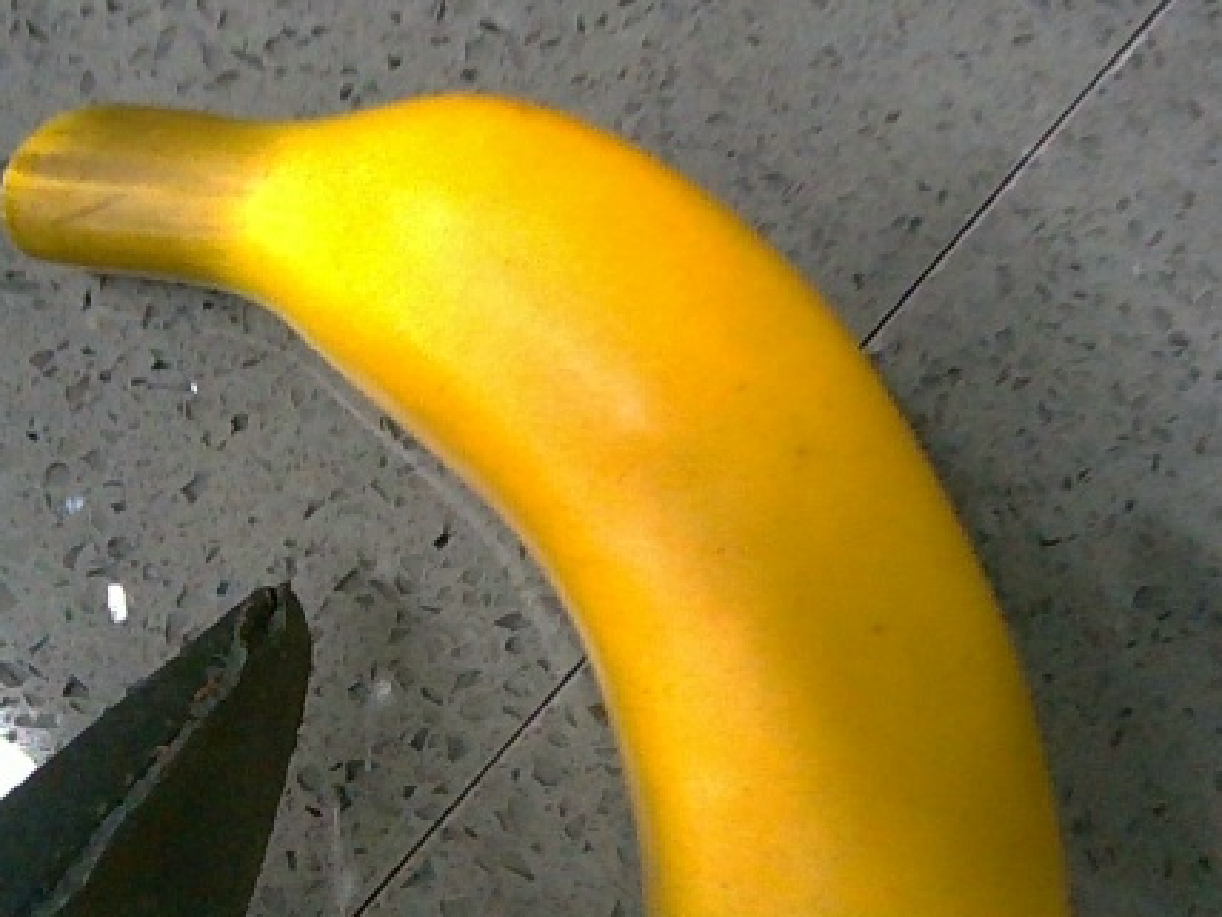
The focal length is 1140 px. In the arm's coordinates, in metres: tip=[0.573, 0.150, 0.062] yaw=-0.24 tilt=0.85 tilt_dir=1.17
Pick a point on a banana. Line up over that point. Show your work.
Banana: at (566, 318)
Spot straight below the gripper: (730, 609)
Error right in the picture ≈ -0.016 m
Error up in the picture ≈ 0.023 m
Picture right, in the arm's axes = (cos(yaw), sin(yaw)) = (cos(-0.24), sin(-0.24)) = (0.971, -0.238)
Picture up, in the arm's axes = (-sin(yaw), cos(yaw)) = (0.238, 0.971)
Move = error right × picture right + error up × picture up = -0.016 × (0.971, -0.238) + 0.023 × (0.238, 0.971) = (-0.010, 0.026) m
New position = tip + move = (0.573, 0.150) + (-0.010, 0.026) = (0.563, 0.176) m
Length of the move = √((-0.010)² + 0.026²) = 0.028 m
Already lined up (within 0.02 m)? 0.028 ≥ 0.02, so no
